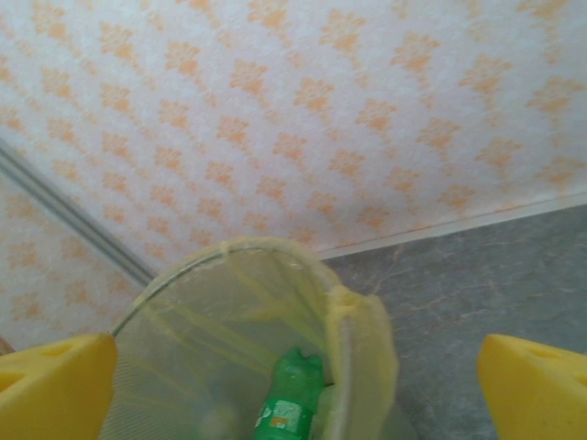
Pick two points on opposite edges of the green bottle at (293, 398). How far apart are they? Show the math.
Actual size ≈ 5.3 cm
Edge pixels: (270, 391), (316, 406)
Size in pixels = √((316 - 270)² + (406 - 391)²) = 48 px
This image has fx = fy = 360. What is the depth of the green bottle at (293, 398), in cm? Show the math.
Distance from the camera = focal length × actual size / size in pixels = 360 × 5.3 / 48 = 39.8 cm
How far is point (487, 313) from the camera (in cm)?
46.4
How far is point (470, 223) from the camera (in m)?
0.58
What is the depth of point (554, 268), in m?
0.46
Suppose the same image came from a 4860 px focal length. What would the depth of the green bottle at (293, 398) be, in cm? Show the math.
Distance from the camera = focal length × actual size / size in pixels = 4860 × 5.3 / 48 = 536.6 cm
